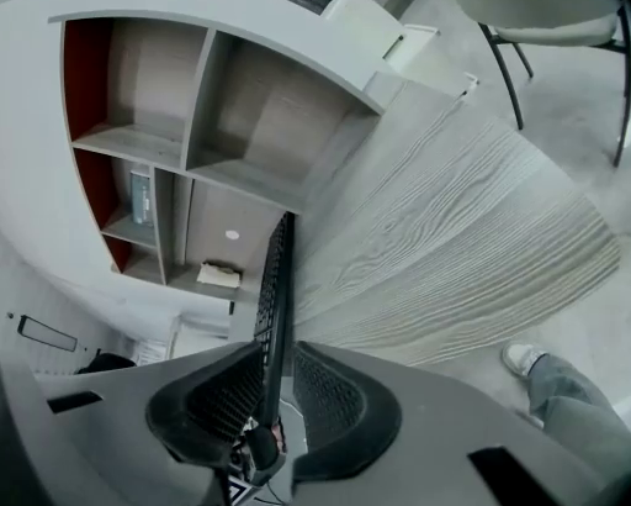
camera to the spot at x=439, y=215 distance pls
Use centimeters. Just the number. 16.7
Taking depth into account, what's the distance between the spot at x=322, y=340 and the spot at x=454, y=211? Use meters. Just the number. 0.227
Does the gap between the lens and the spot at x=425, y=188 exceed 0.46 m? no
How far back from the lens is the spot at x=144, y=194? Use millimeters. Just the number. 329
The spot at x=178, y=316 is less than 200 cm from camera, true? yes
